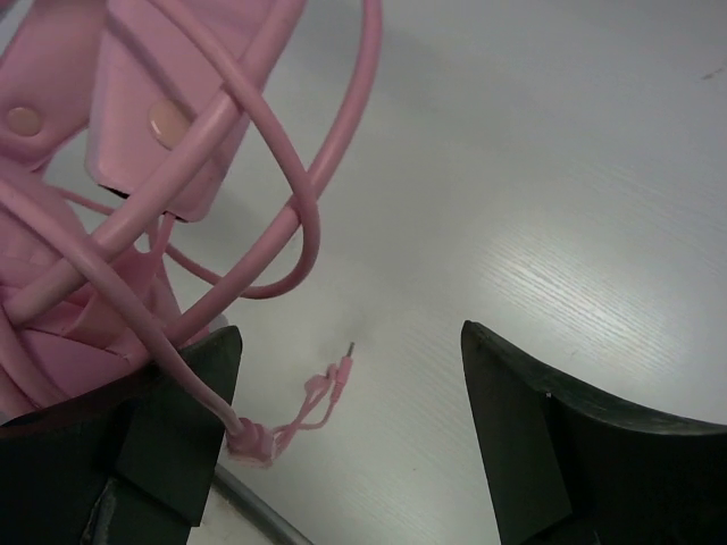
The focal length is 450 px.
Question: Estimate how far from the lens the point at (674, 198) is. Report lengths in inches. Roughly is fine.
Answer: around 14 in

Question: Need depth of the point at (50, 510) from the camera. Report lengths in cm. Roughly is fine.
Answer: around 6 cm

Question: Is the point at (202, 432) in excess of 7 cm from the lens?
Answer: yes

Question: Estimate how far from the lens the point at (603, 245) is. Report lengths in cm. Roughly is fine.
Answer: around 36 cm

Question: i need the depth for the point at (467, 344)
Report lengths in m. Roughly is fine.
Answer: around 0.15 m

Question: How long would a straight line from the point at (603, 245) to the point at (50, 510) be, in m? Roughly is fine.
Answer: around 0.39 m

